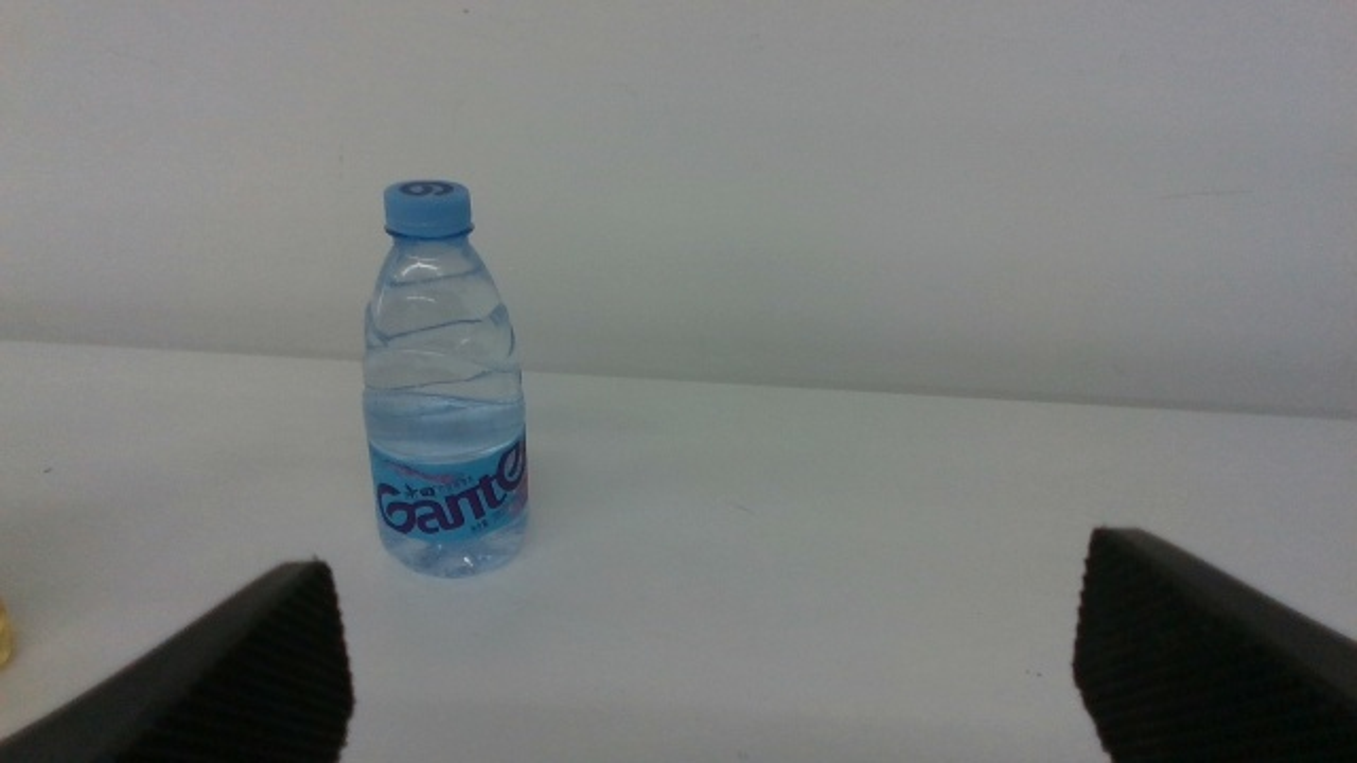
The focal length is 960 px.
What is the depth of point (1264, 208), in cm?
59.5
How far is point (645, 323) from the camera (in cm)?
64.6
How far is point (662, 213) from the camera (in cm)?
61.1
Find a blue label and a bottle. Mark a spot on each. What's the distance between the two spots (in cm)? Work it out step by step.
Blue label: pixel (446, 501), depth ≈ 40.7 cm
Bottle: pixel (439, 361), depth ≈ 38.8 cm
Difference across the image ≈ 5.9 cm
Depth difference = 40.7 - 38.8 = 1.9 cm
Total distance = √(difference across the image² + depth difference²) = √(5.9² + 1.9²) = 6.2 cm
